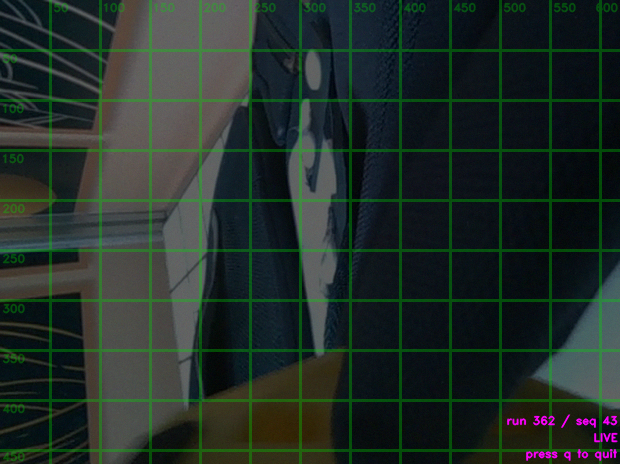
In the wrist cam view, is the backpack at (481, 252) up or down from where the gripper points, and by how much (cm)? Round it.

Up 4 cm.

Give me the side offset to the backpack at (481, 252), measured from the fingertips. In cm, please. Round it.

Right 1 cm.

